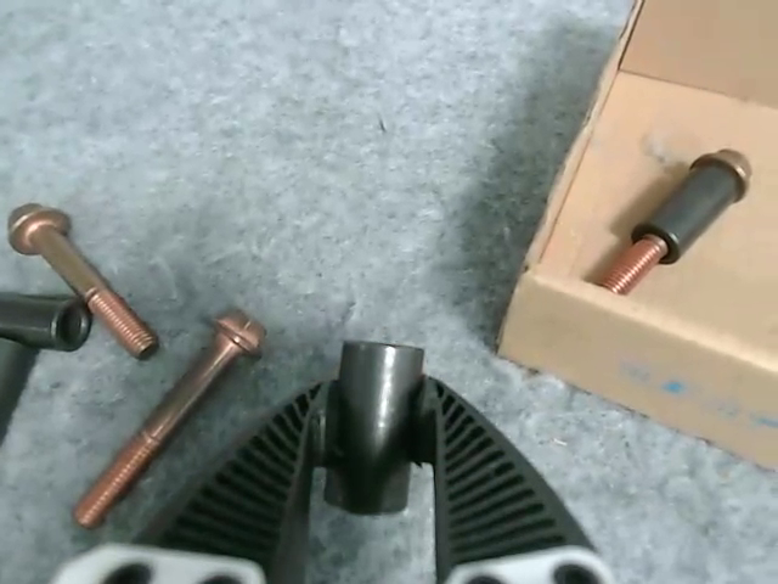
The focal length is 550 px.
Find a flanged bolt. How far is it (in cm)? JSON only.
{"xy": [717, 181], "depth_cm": 18.3}
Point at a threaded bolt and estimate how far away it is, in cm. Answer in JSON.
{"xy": [39, 228], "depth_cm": 19.4}
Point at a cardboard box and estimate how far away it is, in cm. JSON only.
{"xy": [682, 349], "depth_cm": 12.6}
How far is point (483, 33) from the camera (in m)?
0.252
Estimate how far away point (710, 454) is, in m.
0.158
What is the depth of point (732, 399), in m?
0.134
